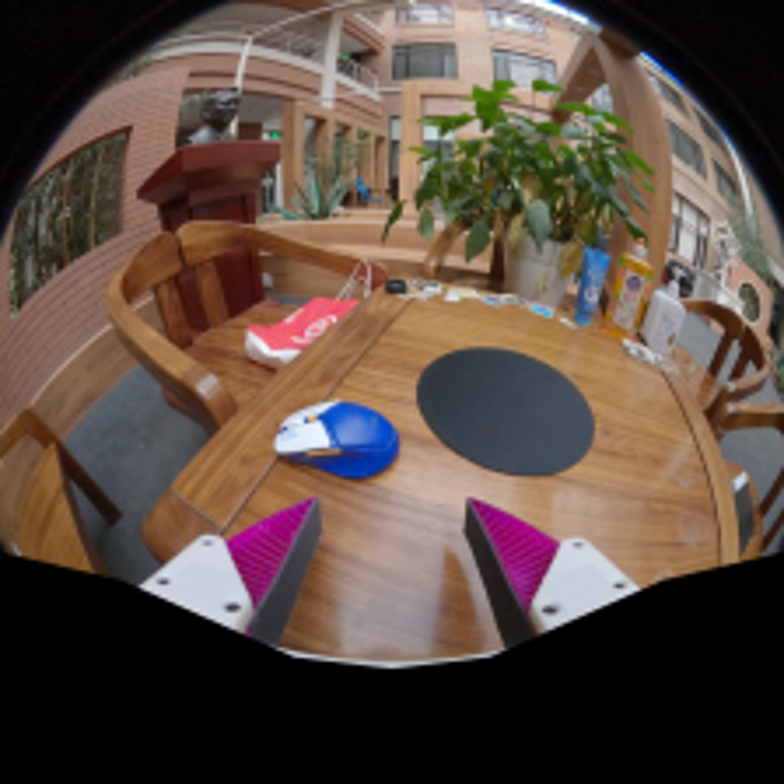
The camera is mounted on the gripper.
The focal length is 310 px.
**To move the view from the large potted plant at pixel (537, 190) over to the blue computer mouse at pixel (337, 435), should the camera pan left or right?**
left

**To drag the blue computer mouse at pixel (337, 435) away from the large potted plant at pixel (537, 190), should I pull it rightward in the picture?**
no

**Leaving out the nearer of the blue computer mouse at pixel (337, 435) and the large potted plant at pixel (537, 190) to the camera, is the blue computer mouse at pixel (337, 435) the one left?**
no

